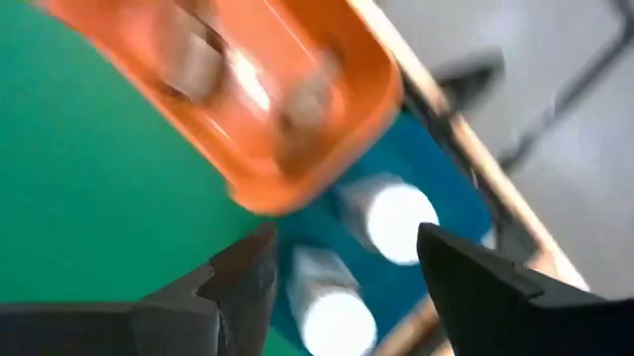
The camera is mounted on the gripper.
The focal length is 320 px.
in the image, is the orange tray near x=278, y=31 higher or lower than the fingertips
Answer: The orange tray near x=278, y=31 is higher in the image.
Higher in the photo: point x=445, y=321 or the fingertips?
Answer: The fingertips are higher in the photo.
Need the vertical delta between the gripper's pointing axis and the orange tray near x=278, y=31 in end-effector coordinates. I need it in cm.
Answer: A correction of 7.9 centimeters up.
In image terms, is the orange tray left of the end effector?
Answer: Yes
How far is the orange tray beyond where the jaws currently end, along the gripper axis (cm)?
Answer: Approx. 20.4 centimeters.
